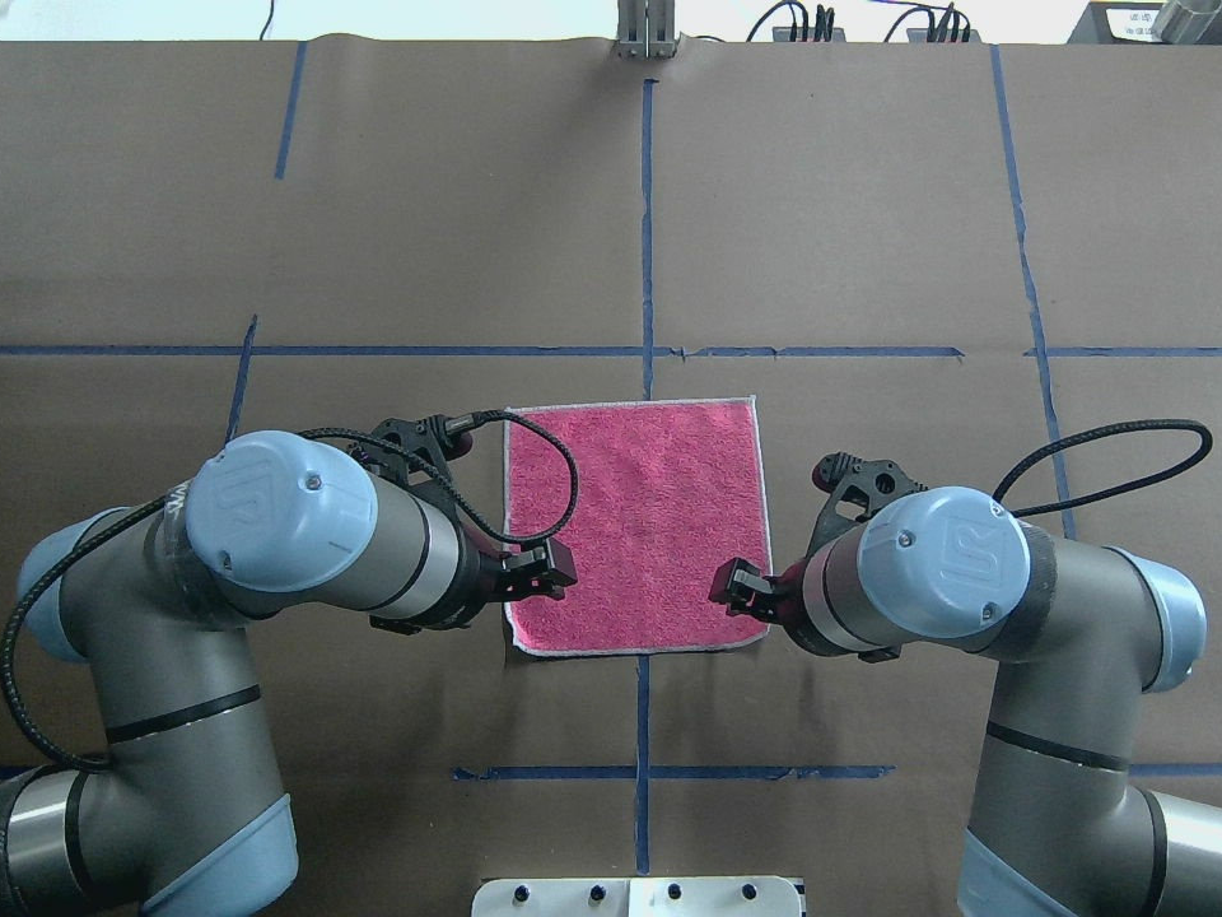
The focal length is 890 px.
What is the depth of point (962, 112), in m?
1.00
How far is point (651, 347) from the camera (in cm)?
90.1
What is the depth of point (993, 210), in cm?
96.9
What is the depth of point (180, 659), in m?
0.45
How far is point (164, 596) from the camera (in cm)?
44.6
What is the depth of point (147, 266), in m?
0.93
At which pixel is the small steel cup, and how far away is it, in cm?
(1178, 22), 107.7 cm
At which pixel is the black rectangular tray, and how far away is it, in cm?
(1101, 23), 110.4 cm
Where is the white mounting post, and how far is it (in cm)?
(637, 895), 69.0 cm
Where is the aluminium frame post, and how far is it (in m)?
(646, 29), 0.991 m
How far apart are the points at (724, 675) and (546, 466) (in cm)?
25.5
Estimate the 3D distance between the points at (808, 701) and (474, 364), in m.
0.46
